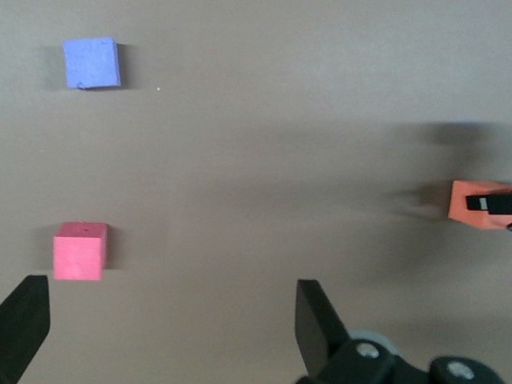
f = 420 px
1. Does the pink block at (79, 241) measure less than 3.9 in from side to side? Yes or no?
yes
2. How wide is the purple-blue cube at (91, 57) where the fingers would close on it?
around 2.5 in
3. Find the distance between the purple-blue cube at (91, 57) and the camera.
around 20.3 in
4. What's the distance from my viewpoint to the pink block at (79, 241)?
around 21.4 in
